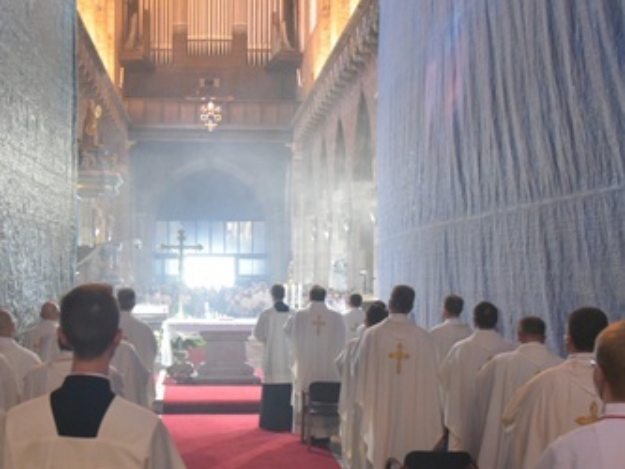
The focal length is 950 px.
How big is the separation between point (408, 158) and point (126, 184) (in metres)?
15.9

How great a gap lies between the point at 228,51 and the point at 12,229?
20.0m

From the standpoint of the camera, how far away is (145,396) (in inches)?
291

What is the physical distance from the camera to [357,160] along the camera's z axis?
18.6 m

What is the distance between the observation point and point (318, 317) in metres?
10.0

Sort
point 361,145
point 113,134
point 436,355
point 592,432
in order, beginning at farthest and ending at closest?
point 113,134 > point 361,145 > point 436,355 > point 592,432

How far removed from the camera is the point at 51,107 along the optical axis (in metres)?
11.1

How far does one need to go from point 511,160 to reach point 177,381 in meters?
8.18

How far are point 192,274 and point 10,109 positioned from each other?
1880 centimetres

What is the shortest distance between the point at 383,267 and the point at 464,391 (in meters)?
5.49

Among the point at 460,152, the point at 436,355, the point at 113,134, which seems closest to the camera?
the point at 436,355

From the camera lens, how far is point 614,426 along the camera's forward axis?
2575mm

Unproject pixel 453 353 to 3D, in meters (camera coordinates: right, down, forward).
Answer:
(0.98, 0.84, 6.65)

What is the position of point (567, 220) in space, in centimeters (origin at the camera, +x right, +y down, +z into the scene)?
(162, -8, 617)

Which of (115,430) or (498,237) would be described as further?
(498,237)

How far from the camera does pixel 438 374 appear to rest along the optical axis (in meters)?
6.76

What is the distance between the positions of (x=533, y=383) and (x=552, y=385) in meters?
0.09

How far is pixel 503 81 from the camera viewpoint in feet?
25.1

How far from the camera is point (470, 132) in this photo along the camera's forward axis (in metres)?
8.48

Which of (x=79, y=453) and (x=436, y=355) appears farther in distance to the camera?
(x=436, y=355)

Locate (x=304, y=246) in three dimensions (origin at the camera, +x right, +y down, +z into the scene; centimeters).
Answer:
(-21, 33, 2427)

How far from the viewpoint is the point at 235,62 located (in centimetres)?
2816
